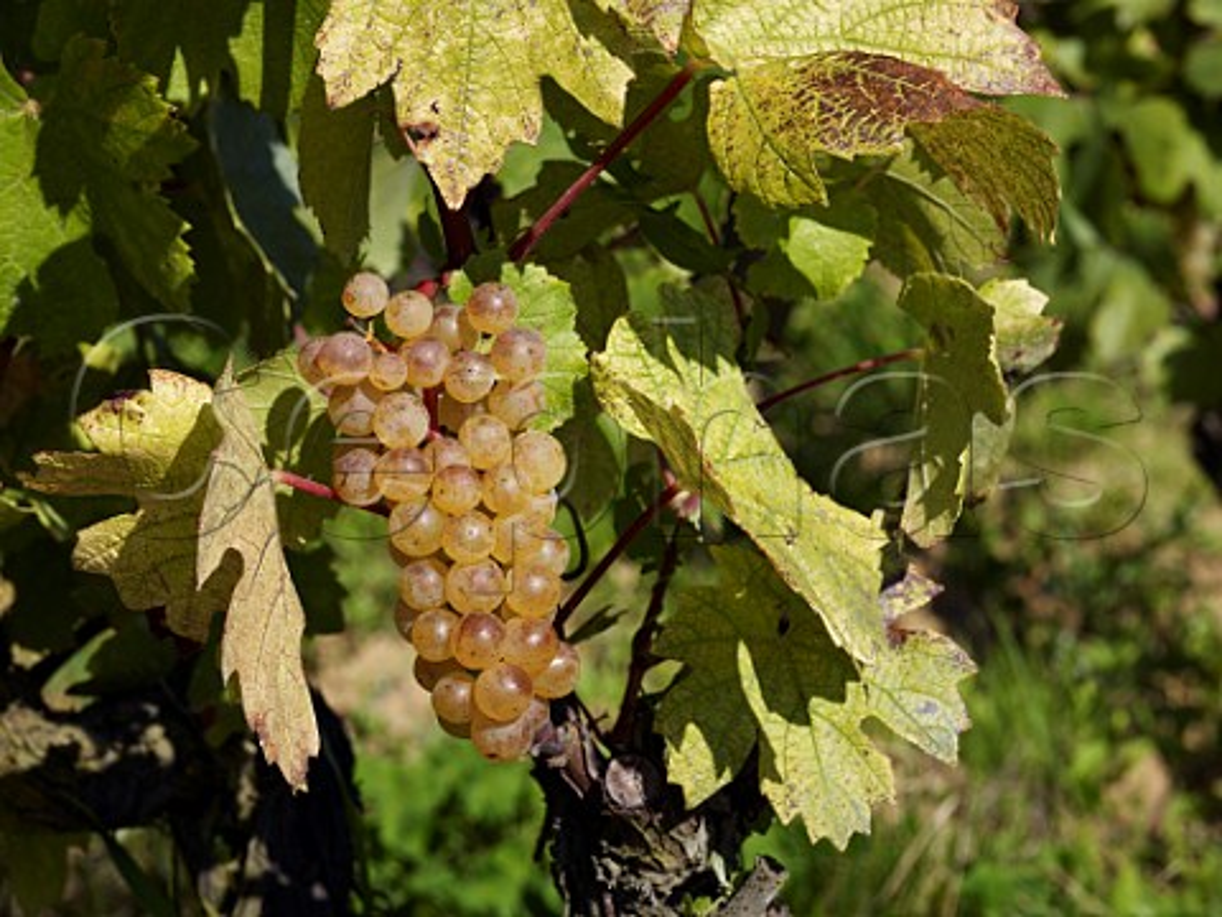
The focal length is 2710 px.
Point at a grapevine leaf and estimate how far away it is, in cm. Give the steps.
Pixel: (255, 589)
Edge pixels: (220, 380), (296, 788)
Span in pixels = √((296 - 220)² + (788 - 380)²) = 415 px
Real span ≈ 11.1 cm
Depth = focal length · real span / span in pixels = 2710 · 11.1 / 415 = 72.5 cm
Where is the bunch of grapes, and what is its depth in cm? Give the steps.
Pixel: (456, 497)
Edge pixels: (406, 294), (523, 752)
Span in pixels = √((523 - 406)² + (752 - 294)²) = 473 px
Real span ≈ 13.5 cm
Depth = focal length · real span / span in pixels = 2710 · 13.5 / 473 = 77.3 cm
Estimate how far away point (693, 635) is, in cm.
84.8
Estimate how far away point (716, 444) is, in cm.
79.5
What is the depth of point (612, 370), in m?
0.780
